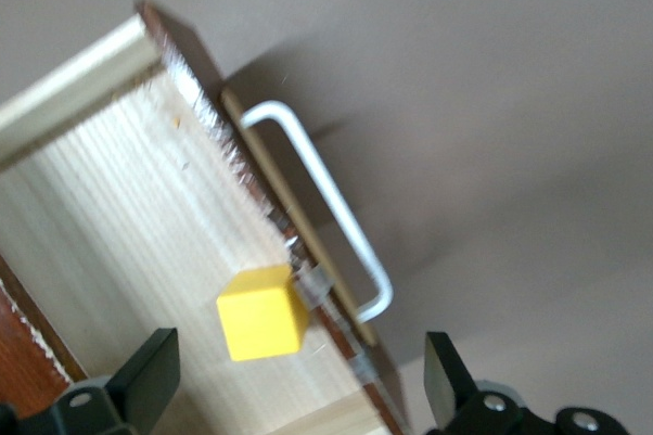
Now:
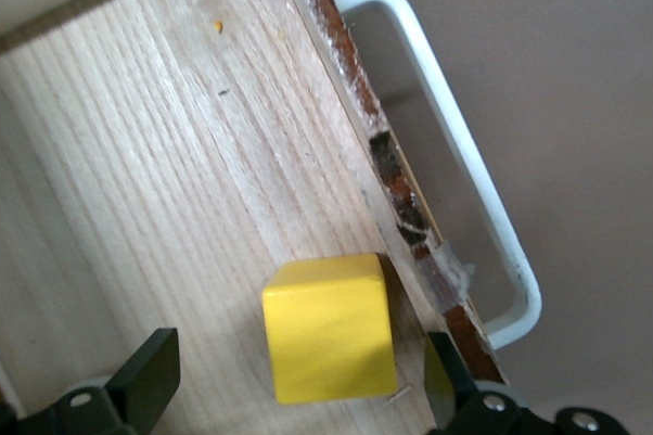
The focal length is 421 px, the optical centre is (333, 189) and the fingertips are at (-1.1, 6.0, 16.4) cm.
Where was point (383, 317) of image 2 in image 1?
[287, 311]
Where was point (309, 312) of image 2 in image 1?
[244, 309]
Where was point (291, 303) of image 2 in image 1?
[233, 304]
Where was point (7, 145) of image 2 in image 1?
[50, 209]
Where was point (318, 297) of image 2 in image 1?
[249, 300]
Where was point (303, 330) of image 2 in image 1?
[242, 320]
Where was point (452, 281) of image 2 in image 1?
[315, 292]
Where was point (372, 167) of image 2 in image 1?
[272, 225]
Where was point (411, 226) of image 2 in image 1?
[297, 258]
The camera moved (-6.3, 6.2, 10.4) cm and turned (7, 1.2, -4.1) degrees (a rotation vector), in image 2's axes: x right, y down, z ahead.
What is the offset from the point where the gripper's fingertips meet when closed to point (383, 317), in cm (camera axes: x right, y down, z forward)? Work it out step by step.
In image 1: (287, 311)
Lens distortion: small
Without the rotation = (287, 311) rotated by (-7, -1.2, 4.1) degrees = (265, 365)
Parallax in x = 265 - 383 = -118 px
Pixels from centre = 265 - 333 = -68 px
Depth = (focal length * move right - pixels from centre * move ahead) / parallax = (421 * (-6.3) - (-68) * 10.4) / (-118) = (-2652.3 - (-707.2)) / (-118) = -1945.1 / (-118) = 16.5 cm
Right of the camera = (x - centre x) * depth / focal length = (383 - 333) * 16.5 / 421 = 2.0 cm
Down from the camera = (y - centre y) * depth / focal length = (317 - 189) * 16.5 / 421 = 5.0 cm
From the fingertips = (right, down, depth) - fingertips = (2.0, 5.0, 16.5) - (-1.1, 6.0, 16.4) = (3.1, -1.0, 0.1) cm
If I closed now, would that point be between the fingertips? maybe
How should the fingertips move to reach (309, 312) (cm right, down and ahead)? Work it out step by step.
In image 1: (244, 309)
Lens distortion: small
Without the rotation = (244, 309) rotated by (-7, -1.2, 4.1) degrees = (220, 360)
Parallax in x = 220 - 309 = -89 px
Pixels from centre = 220 - 333 = -113 px
Depth = (focal length * move right - pixels from centre * move ahead) / parallax = (421 * (-6.3) - (-113) * 10.4) / (-89) = (-2652.3 - (-1175.2)) / (-89) = -1477.1 / (-89) = 16.6 cm
Right of the camera = (x - centre x) * depth / focal length = (309 - 333) * 16.6 / 421 = -0.9 cm
Down from the camera = (y - centre y) * depth / focal length = (312 - 189) * 16.6 / 421 = 4.8 cm
From the fingertips = (right, down, depth) - fingertips = (-0.9, 4.8, 16.6) - (-1.1, 6.0, 16.4) = (0.2, -1.2, 0.2) cm
If I closed now, would that point be between the fingertips? maybe
